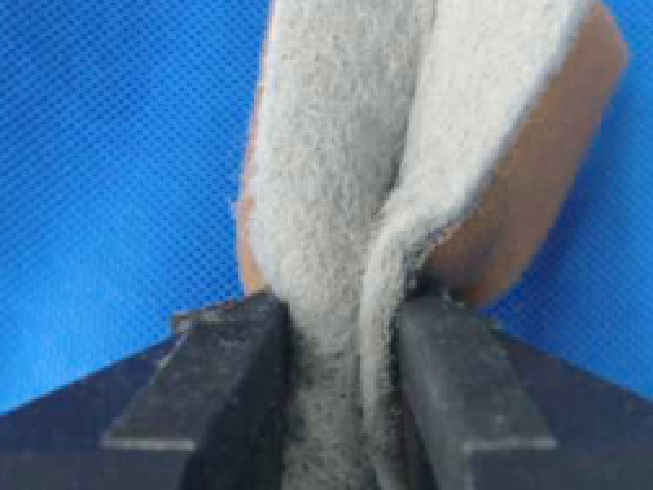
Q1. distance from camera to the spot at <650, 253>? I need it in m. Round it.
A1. Roughly 0.14 metres

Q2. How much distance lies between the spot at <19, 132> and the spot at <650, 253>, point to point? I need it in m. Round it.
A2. Roughly 0.09 metres

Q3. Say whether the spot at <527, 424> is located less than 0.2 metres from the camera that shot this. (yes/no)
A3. Yes

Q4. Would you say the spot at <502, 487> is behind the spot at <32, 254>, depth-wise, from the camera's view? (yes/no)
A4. No

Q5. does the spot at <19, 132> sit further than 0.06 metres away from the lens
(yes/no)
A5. Yes

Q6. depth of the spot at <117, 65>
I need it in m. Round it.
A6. Roughly 0.14 metres

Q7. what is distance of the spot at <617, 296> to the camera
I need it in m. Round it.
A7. Roughly 0.15 metres

